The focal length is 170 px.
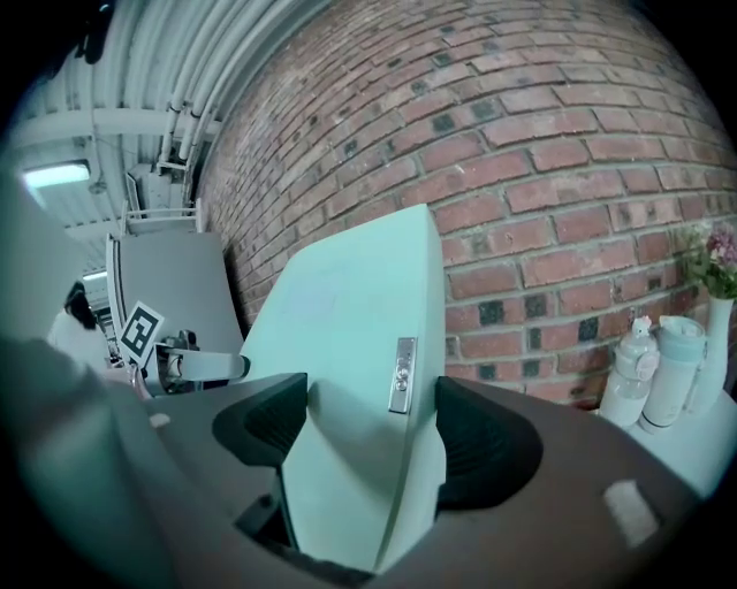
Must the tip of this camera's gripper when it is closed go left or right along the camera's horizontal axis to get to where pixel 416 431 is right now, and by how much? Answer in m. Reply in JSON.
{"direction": "right", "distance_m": 0.026}

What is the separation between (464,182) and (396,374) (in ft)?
1.02

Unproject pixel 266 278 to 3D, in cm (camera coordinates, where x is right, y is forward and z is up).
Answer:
(-40.2, 61.0, 4.7)

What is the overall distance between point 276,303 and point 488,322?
315 mm

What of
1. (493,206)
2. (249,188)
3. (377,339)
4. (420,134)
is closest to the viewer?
(377,339)

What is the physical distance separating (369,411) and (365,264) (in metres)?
0.09

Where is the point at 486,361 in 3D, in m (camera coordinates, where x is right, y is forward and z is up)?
(0.212, 0.274, -0.130)

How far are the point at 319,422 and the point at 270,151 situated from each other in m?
0.79

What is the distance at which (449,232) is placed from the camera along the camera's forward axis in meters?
0.27

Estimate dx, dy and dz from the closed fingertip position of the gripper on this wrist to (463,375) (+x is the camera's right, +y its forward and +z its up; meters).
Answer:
(0.189, 0.193, -0.114)

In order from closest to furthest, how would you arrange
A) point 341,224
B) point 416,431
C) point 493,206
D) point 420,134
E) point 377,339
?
point 416,431
point 377,339
point 493,206
point 420,134
point 341,224

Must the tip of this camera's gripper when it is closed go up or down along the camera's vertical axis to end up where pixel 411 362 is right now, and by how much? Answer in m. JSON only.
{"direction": "up", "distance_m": 0.021}

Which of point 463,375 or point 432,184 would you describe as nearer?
point 432,184

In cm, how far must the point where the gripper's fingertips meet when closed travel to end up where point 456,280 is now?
24.5

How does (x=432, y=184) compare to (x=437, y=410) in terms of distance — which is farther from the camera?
(x=432, y=184)

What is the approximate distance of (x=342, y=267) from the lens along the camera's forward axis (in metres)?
0.12

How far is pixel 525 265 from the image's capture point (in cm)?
21.9

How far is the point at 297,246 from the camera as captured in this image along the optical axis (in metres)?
0.48

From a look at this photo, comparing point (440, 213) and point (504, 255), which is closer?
point (504, 255)

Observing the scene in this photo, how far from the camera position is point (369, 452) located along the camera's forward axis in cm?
6.0

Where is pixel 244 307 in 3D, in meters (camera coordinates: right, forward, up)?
(-0.669, 0.800, -0.088)

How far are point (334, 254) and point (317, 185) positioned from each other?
373mm

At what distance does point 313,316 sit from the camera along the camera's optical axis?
117mm

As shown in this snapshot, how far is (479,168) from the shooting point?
22.2 centimetres

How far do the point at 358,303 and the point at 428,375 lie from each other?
0.06 meters

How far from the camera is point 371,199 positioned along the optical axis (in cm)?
33.3

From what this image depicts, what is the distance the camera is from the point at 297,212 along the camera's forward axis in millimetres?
452
